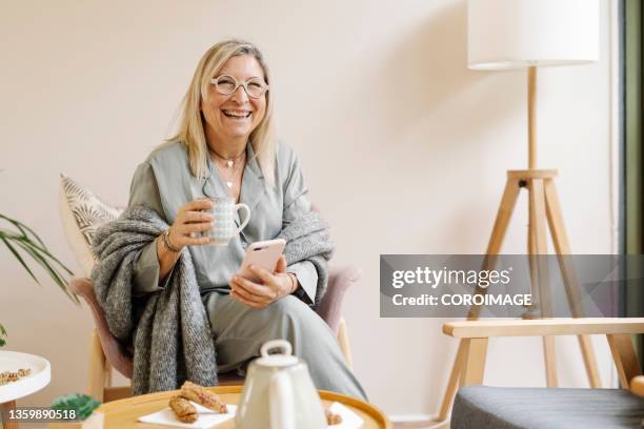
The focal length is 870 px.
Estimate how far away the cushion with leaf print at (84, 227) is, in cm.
263.9
